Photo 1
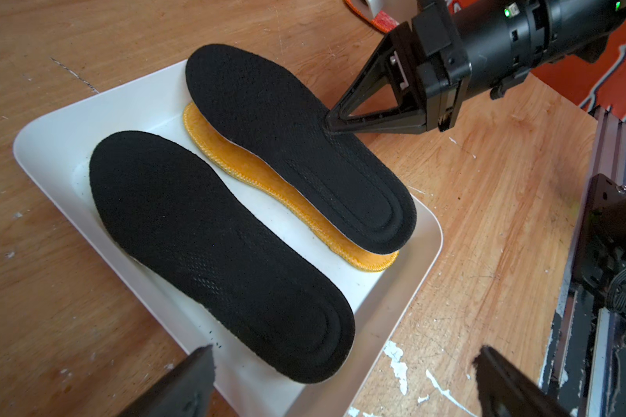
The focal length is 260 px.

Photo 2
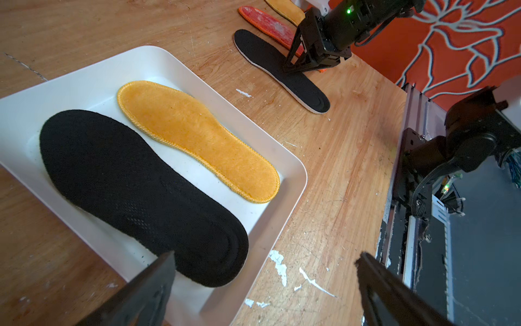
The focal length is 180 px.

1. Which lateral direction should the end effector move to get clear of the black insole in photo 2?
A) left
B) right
B
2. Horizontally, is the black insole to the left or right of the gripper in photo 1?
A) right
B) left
B
